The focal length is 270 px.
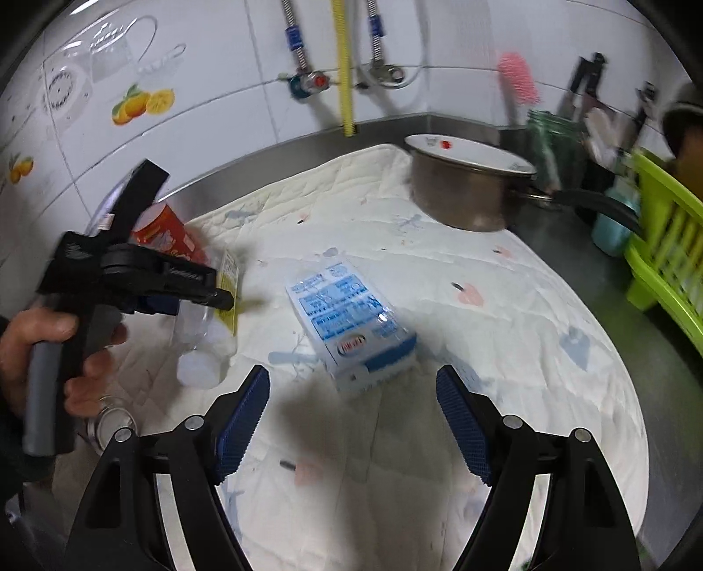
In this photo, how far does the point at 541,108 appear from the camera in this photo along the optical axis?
0.273 m

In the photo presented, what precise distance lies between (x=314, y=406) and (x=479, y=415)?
0.145 meters

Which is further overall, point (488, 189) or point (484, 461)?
point (488, 189)

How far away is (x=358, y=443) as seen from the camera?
0.169 m

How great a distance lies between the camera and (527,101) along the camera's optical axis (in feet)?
0.903

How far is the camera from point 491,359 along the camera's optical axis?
196 millimetres

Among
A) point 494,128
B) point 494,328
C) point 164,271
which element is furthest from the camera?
point 494,128

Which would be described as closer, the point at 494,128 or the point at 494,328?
the point at 494,328

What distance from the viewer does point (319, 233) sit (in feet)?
1.185

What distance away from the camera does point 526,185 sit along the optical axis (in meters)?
0.256

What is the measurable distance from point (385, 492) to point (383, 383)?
0.275ft

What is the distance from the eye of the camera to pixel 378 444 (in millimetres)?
166

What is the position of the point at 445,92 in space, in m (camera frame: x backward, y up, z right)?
(-0.383, 0.395, 0.183)

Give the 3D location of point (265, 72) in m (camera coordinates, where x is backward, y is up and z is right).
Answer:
(-0.280, 0.333, -0.126)

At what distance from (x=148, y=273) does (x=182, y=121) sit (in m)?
0.298

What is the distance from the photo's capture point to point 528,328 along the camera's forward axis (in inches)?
8.17

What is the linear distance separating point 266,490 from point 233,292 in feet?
0.660

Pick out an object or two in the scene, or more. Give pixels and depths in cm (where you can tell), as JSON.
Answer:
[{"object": "green dish rack", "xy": [668, 245]}, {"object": "yellow hose", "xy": [345, 66], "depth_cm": 30.8}, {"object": "steel pot", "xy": [462, 188], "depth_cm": 28.4}, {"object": "steel counter", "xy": [567, 245], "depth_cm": 29.3}, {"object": "cream quilted cloth", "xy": [483, 316], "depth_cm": 22.6}, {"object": "white tiled wall", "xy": [229, 114], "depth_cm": 29.8}]
